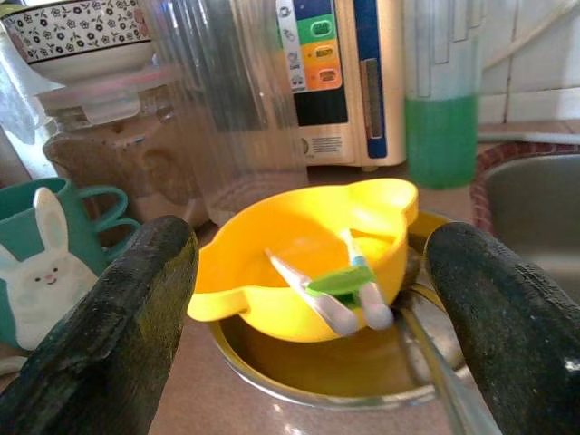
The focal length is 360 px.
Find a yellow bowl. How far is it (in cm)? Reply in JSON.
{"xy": [296, 224], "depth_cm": 24.1}
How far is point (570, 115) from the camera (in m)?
0.41
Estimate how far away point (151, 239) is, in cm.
8.2
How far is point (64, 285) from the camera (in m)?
0.21
